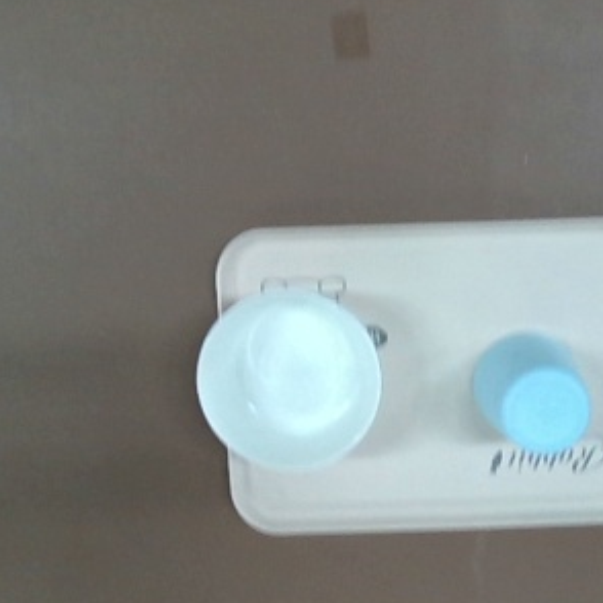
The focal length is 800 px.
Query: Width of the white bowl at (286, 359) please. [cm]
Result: It's about 11.9 cm across.
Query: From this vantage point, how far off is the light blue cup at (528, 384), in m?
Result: Its depth is about 0.478 m.
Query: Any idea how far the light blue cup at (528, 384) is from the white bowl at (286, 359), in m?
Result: They're about 0.172 m apart.
